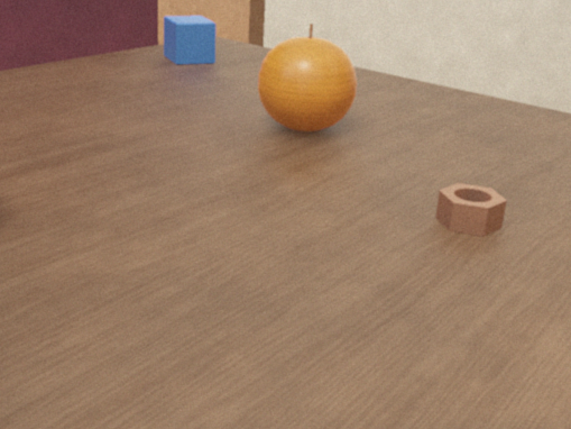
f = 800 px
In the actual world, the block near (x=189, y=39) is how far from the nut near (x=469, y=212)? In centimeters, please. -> 41.3
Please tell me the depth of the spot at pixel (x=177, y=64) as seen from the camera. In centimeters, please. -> 76.0
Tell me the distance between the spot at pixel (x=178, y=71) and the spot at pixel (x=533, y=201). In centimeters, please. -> 37.7
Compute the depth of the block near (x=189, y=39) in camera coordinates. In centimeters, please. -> 75.5
